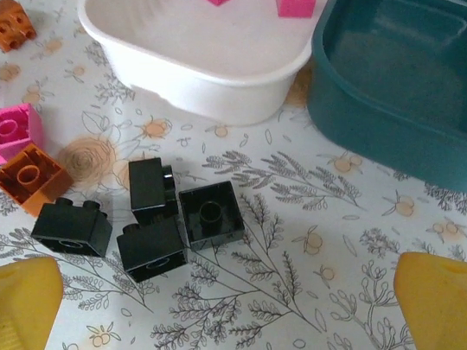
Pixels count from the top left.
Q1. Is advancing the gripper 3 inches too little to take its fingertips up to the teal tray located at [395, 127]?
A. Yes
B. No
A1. A.

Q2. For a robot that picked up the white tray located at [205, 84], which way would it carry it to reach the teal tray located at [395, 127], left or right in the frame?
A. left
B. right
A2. B.

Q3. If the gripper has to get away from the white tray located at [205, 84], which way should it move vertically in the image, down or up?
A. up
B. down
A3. B.

